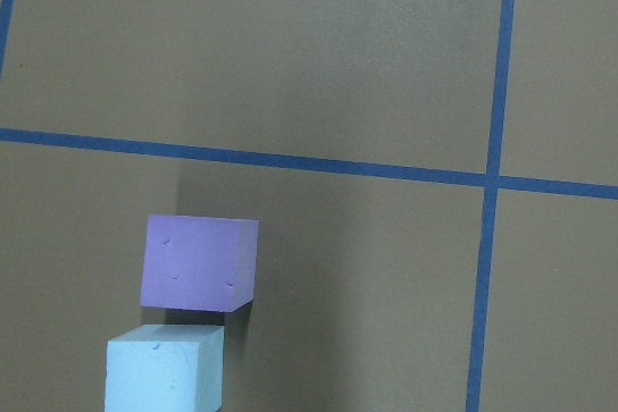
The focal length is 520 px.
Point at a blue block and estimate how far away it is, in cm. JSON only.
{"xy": [163, 367], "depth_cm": 33.6}
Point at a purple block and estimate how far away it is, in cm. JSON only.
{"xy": [198, 259], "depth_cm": 34.3}
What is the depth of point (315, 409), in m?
0.40
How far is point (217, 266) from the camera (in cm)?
34.2
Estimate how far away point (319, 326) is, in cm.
39.9
